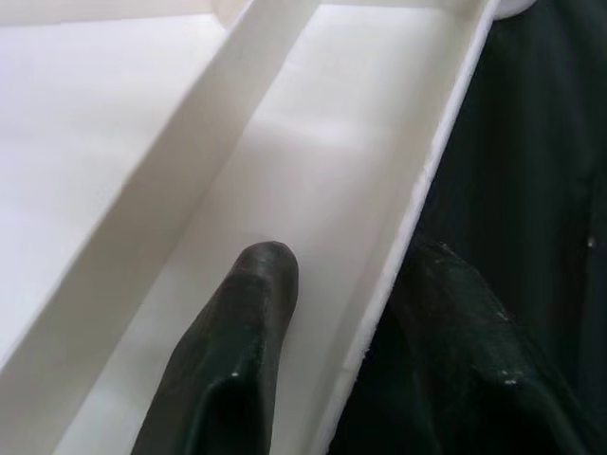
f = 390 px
- sensor-to-point (x=216, y=293) distance: 7.6 centimetres.
- point (x=409, y=266) z distance from camera: 7.6 centimetres.
- spatial distance point (x=304, y=133) to point (x=409, y=266): 7.9 centimetres.
- point (x=362, y=318) distance from viewpoint: 7.8 centimetres.
- measured depth of point (x=334, y=281): 10.4 centimetres.
